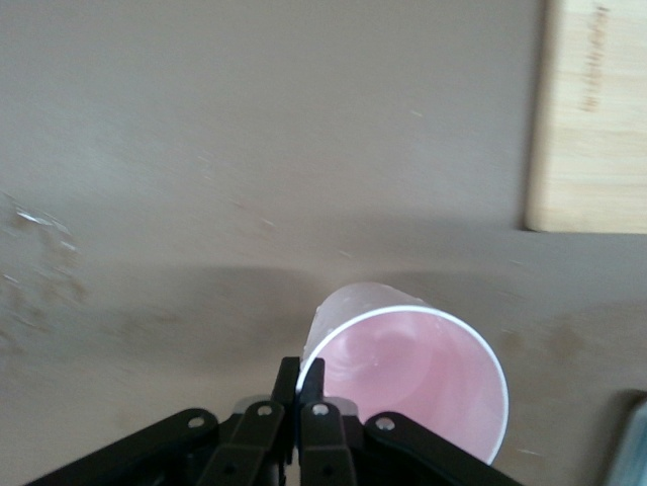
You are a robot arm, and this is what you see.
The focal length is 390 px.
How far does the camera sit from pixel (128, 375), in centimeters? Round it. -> Roughly 27 centimeters from the viewpoint.
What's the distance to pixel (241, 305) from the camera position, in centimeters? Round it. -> 28 centimeters from the camera.
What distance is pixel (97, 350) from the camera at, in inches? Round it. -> Roughly 11 inches from the viewpoint.
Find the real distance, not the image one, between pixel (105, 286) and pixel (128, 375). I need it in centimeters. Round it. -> Around 7 centimeters.
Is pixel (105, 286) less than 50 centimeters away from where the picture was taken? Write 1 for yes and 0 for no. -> 1
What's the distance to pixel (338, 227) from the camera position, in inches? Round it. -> Maybe 11 inches.
